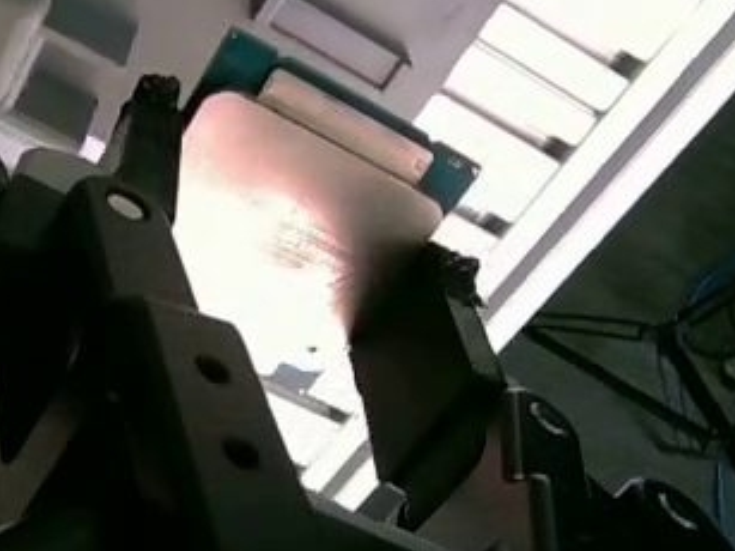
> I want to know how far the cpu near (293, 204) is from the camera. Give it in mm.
144 mm or so.
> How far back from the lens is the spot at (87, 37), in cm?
Estimated at 30.8 cm.
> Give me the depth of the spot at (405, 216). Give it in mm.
Close to 148 mm.
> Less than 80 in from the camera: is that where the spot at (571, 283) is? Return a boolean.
True
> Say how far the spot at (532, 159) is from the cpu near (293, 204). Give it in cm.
Looks like 26.2 cm.
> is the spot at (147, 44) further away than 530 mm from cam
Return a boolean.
False
